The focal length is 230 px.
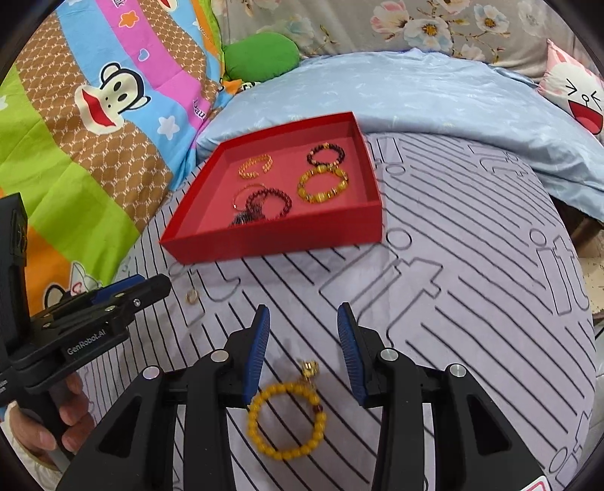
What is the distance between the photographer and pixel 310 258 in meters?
0.224

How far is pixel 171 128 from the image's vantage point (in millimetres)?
408

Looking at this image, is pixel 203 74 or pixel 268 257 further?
pixel 203 74

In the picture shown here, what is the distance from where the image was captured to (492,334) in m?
0.131

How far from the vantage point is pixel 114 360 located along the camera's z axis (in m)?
0.207

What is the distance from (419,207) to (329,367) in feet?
0.605

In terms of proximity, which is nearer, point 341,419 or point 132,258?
point 341,419

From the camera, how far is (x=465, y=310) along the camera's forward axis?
15.1 centimetres

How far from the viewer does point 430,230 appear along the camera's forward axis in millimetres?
206

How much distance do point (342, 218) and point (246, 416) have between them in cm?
18.1

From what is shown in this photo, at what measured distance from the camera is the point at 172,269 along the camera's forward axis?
0.895 feet

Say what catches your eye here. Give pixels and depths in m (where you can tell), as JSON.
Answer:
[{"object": "red tray", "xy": [272, 242], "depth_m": 0.220}, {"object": "small gold ring", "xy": [191, 297]}, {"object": "yellow beaded bracelet", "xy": [286, 420]}]

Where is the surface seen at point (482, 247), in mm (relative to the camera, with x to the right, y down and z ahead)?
(173, -6, 177)

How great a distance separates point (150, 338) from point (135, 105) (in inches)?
19.40

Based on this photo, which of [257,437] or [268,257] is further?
[268,257]

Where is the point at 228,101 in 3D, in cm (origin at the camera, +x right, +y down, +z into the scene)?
(-25.2, -52.0, 64.5)

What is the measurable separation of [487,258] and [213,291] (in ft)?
0.906

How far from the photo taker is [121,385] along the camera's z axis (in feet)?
0.603
